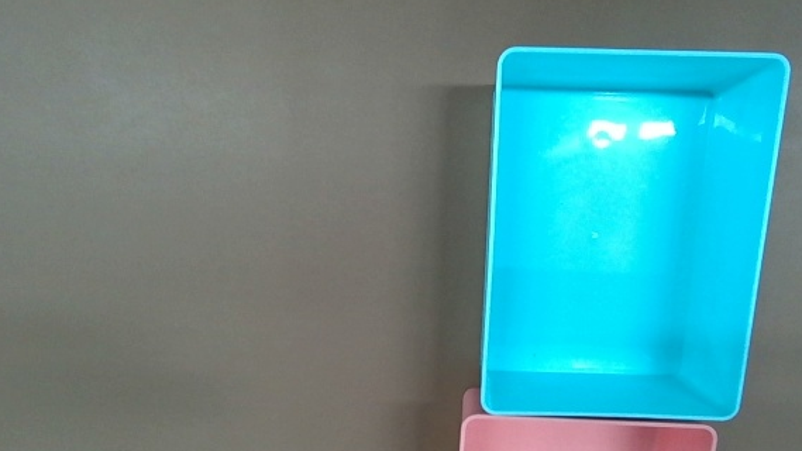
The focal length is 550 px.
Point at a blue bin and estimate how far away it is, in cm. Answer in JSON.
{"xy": [632, 175], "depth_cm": 55.3}
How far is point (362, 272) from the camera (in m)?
0.581
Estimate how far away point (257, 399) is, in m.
0.614
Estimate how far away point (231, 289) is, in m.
0.587
